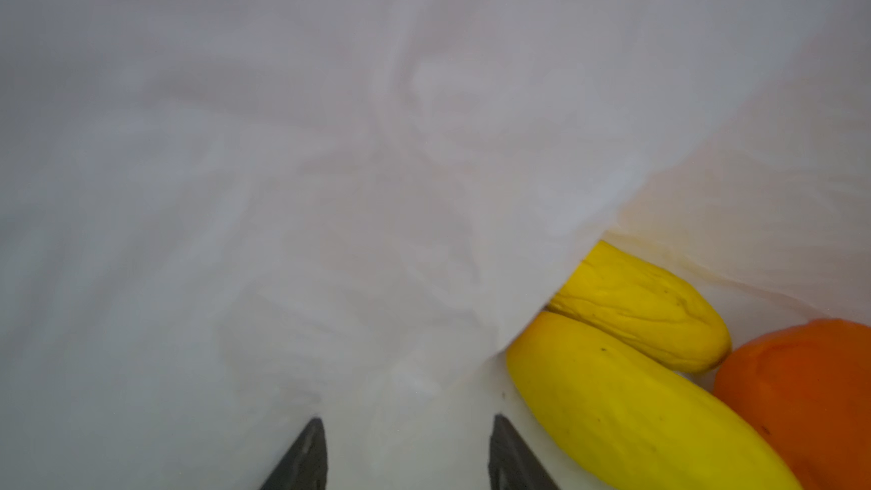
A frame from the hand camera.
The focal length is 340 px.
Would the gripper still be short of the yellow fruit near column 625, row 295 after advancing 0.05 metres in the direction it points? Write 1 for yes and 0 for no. 1
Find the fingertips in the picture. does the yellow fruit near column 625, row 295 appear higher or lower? The yellow fruit near column 625, row 295 is higher in the picture.
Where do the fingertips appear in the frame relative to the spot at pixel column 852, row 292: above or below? In the frame, the fingertips are below the spot at pixel column 852, row 292.
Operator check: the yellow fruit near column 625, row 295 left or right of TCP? That's right.
